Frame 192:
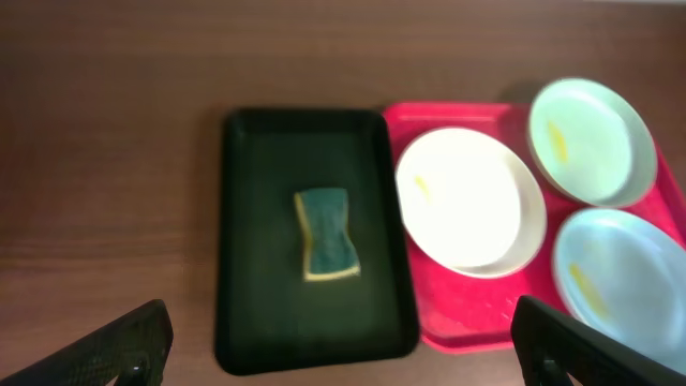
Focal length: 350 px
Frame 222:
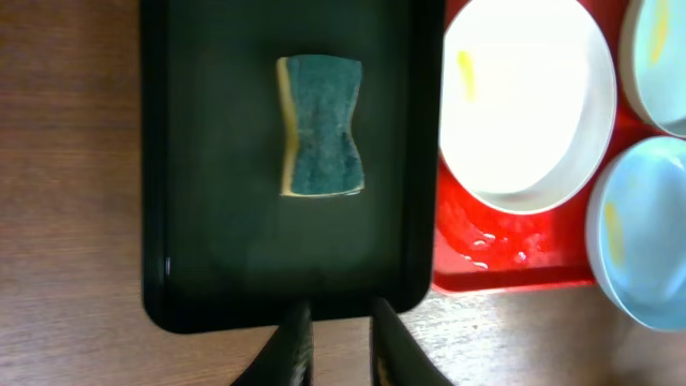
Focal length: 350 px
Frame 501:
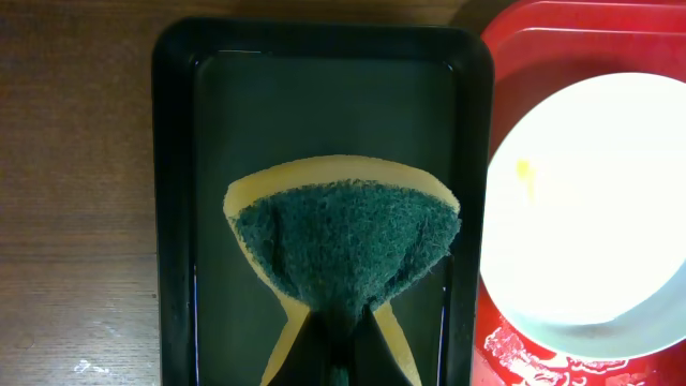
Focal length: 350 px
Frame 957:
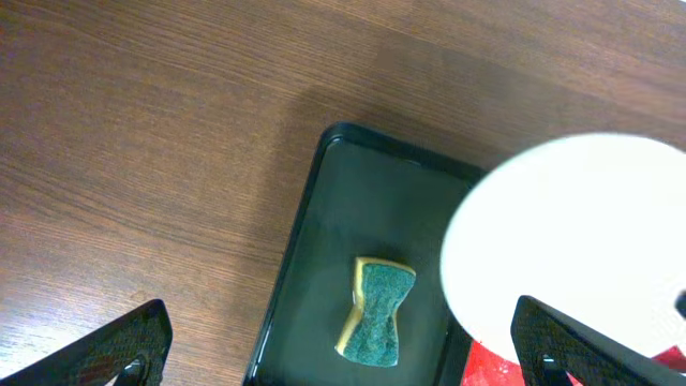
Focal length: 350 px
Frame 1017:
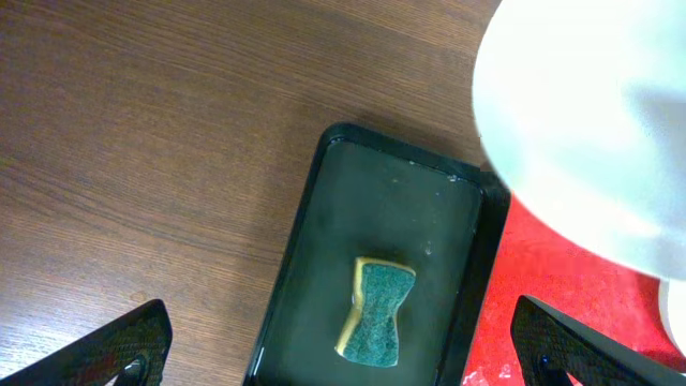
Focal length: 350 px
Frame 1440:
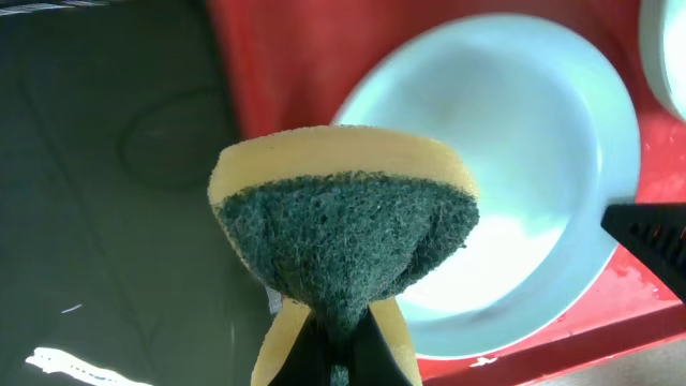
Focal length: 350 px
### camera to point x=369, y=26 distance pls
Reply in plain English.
It's 16.4 cm away.

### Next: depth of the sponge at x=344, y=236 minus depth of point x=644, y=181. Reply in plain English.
Close to -15.0 cm.

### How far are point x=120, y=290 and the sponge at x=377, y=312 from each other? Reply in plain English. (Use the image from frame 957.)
23.8 cm or so.

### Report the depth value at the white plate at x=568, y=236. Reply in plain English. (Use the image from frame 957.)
Roughly 24.0 cm from the viewpoint.

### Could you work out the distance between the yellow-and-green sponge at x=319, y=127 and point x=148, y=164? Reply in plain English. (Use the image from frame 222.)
Around 10.4 cm.

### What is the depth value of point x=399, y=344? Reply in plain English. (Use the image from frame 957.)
About 34.3 cm.

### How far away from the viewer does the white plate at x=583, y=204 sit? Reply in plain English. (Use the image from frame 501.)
It's 24.1 cm away.

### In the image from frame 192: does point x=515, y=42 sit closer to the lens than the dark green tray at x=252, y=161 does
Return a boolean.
false

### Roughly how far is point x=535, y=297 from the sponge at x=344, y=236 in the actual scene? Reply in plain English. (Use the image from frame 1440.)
Looks like 20.6 cm.

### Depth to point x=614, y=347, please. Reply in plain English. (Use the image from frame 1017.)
Approximately 6.5 cm.

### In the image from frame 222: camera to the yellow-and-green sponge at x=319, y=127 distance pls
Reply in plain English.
Maybe 22.7 cm.

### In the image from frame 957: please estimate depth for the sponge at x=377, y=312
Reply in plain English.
The camera is 31.5 cm from the sponge at x=377, y=312.

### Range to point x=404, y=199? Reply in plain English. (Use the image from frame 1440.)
Maybe 6.8 cm.

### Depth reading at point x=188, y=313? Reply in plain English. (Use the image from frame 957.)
The camera is 32.4 cm from point x=188, y=313.

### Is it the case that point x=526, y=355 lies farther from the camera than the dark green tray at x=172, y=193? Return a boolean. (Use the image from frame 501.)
true

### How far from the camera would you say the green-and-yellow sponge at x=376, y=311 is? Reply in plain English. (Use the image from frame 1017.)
About 31.5 cm from the camera.

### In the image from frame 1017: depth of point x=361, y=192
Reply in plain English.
Estimated at 34.7 cm.

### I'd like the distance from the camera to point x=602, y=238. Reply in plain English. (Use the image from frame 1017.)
It's 19.8 cm away.

